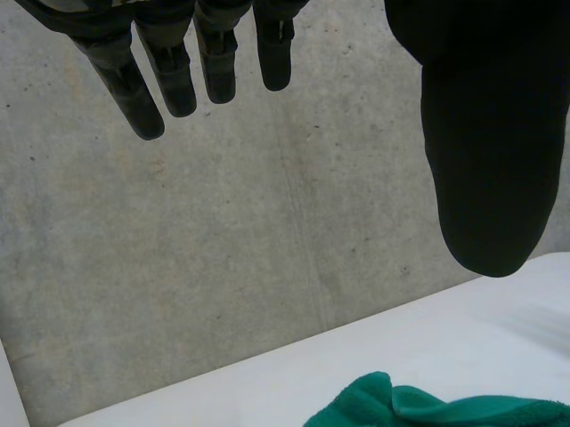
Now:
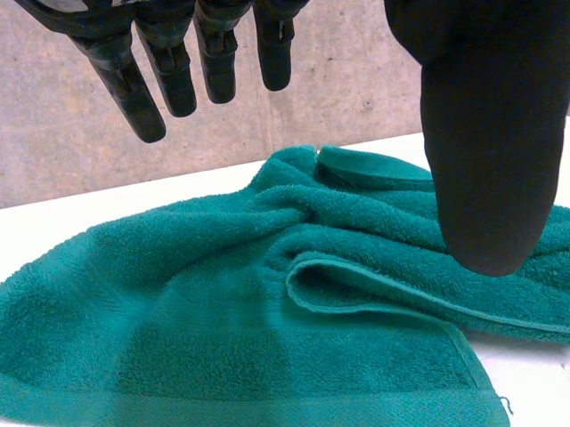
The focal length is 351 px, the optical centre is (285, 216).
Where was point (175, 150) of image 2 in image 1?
[241, 337]
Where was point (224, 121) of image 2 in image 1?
[283, 304]
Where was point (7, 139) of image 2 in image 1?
[105, 348]
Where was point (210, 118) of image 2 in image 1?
[270, 304]
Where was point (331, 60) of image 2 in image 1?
[368, 240]
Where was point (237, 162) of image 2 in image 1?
[296, 339]
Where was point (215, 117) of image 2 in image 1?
[275, 303]
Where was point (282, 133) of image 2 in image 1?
[334, 307]
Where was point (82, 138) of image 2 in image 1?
[164, 338]
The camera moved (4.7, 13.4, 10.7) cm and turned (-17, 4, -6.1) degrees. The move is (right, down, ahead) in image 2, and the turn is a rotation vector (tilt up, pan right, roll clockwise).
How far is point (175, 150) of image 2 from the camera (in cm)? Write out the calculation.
Same point in image 1: (241, 337)
Lens distortion: small
With the camera's turn undone = (241, 337) rotated by (17, -4, 6.1) degrees = (212, 223)
Parallax in y = 223 - 150 = 73 px
Pixels from centre = 223 - 216 = 7 px
Depth = (focal length × move down - pixels from centre × move ahead) / parallax = (351 × 13.4 - 7 × 10.7) / 73 = (4703.4 - 74.9) / 73 = 4628.5 / 73 = 63.4 cm
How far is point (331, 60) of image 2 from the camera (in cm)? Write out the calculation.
Same point in image 1: (368, 240)
Lens distortion: small
With the camera's turn undone = (368, 240) rotated by (17, -4, 6.1) degrees = (346, 143)
Parallax in y = 143 - 60 = 83 px
Pixels from centre = 143 - 216 = -73 px
Depth = (focal length × move down - pixels from centre × move ahead) / parallax = (351 × 13.4 - (-73) × 10.7) / 83 = (4703.4 - (-781.1)) / 83 = 5484.5 / 83 = 66.1 cm
